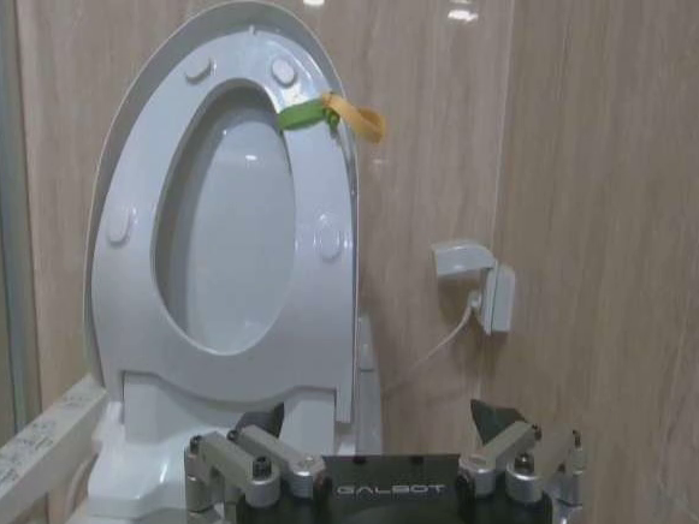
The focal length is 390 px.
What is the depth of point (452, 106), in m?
0.848
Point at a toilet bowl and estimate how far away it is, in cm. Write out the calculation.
Location: (223, 315)
Edge pixels: (87, 279), (358, 320)
Size in pixels = sqrt((358 - 87)^2 + (320 - 279)^2) = 274 px
Actual size: about 38.3 cm
Depth = focal length * actual size / size in pixels = 390 * 38.3 / 274 = 54.5 cm
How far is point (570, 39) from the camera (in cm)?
63.9
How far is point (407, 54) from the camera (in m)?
0.844
